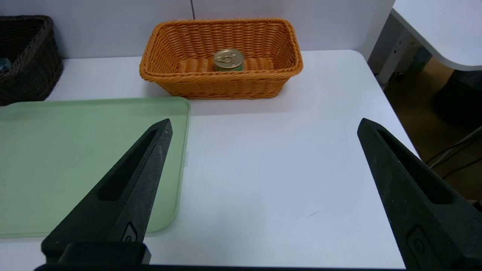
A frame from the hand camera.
How much length does the brown basket at (185,42) have? Round it. Tell me briefly.
Answer: I'd guess 29 centimeters.
